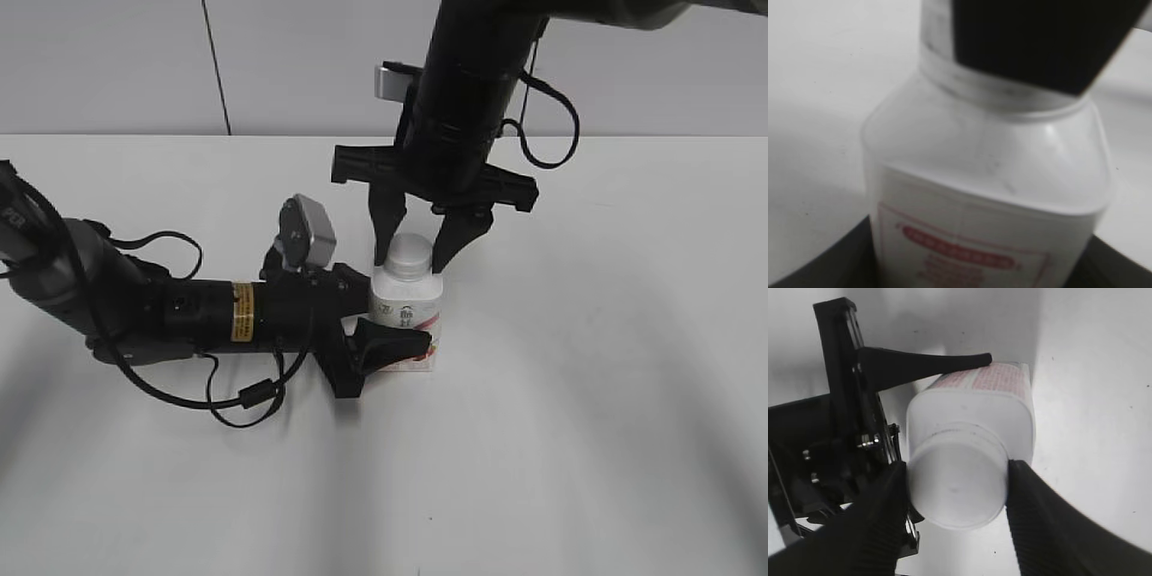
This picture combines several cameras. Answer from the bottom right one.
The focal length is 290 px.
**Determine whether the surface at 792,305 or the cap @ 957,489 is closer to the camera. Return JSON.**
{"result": "cap @ 957,489"}

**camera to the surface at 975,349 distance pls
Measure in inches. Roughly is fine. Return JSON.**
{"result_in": 8}

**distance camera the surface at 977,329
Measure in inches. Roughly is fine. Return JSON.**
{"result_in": 8}

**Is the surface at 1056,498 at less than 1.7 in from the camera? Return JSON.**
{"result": false}

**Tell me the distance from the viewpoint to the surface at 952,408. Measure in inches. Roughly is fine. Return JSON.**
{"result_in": 5}

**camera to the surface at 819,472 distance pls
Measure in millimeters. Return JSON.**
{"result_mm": 135}

